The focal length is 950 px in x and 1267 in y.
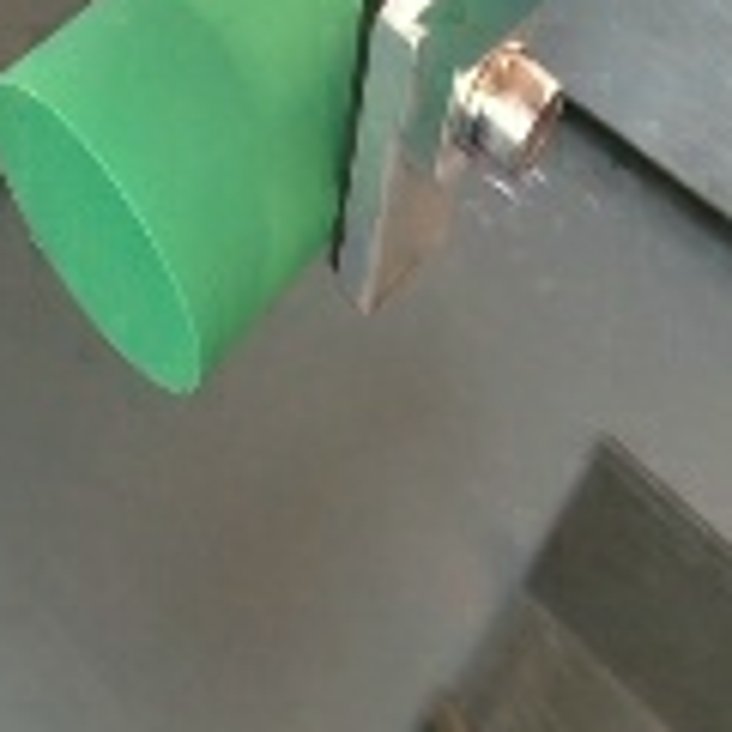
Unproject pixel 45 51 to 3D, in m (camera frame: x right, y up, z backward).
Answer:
(-0.045, 0.033, -0.126)

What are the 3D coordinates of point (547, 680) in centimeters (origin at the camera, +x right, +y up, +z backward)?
(4.9, -6.5, -27.5)

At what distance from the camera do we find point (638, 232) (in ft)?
1.226

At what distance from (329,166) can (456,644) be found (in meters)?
0.168

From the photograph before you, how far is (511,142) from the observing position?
114mm

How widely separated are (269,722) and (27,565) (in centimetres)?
7.8

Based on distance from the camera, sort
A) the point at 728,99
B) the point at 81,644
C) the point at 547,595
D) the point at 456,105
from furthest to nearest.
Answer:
1. the point at 728,99
2. the point at 547,595
3. the point at 81,644
4. the point at 456,105

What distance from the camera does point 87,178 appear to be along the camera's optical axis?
12.2 cm

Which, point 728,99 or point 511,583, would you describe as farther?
point 728,99

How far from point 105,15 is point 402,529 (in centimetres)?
18.9

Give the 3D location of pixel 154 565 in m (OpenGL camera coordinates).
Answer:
(-0.062, -0.044, -0.275)

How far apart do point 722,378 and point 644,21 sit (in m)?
0.108

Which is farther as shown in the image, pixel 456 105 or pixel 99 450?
pixel 99 450

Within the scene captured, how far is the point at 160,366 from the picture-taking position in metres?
0.136

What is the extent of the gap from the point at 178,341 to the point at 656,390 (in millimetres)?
244

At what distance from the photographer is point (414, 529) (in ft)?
0.976

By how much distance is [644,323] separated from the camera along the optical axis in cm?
35.3

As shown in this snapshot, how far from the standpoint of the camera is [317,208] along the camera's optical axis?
139mm

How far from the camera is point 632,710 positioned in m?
0.276

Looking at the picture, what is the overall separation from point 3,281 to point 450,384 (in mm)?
154

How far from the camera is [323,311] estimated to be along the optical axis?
1.081 feet

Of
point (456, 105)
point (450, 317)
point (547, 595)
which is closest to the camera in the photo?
point (456, 105)

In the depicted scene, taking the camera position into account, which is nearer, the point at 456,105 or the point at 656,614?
the point at 456,105
